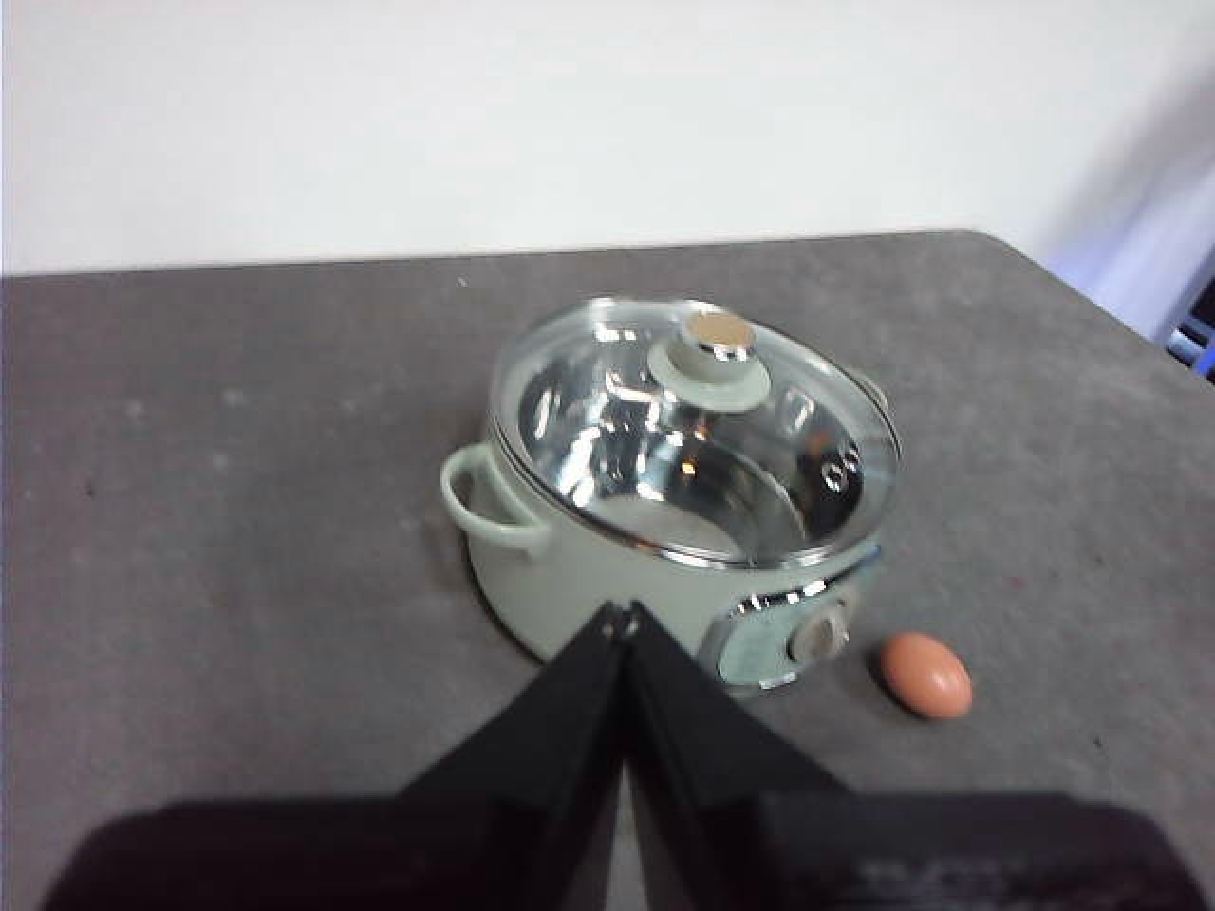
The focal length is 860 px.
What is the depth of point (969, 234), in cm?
117.3
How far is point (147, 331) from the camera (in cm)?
68.2
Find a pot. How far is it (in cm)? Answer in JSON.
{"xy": [676, 460], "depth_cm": 61.6}
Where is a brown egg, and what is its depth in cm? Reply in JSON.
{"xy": [925, 674], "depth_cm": 51.6}
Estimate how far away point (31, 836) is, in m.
0.39
